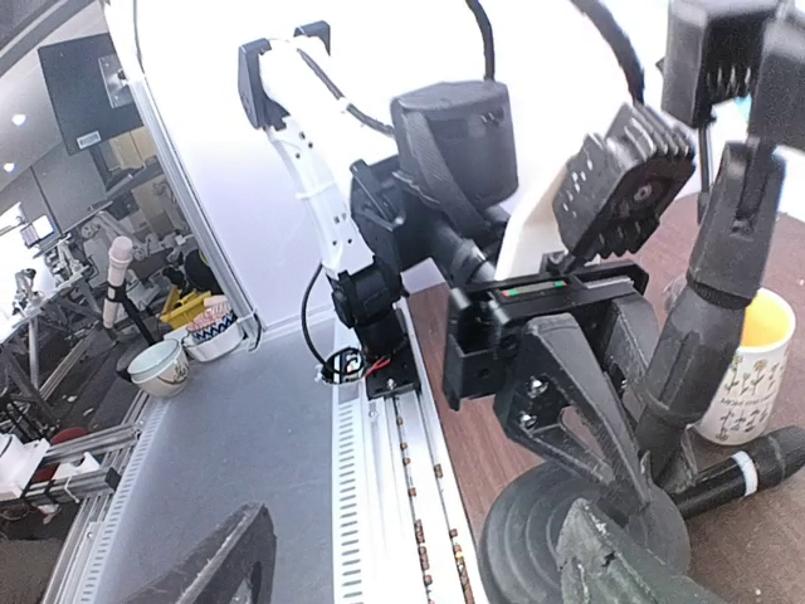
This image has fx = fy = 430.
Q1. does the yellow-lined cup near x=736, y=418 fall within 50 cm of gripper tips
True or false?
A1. True

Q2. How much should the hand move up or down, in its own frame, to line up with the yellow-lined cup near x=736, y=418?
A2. 11.3 cm down

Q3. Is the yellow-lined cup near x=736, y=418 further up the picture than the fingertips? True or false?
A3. True

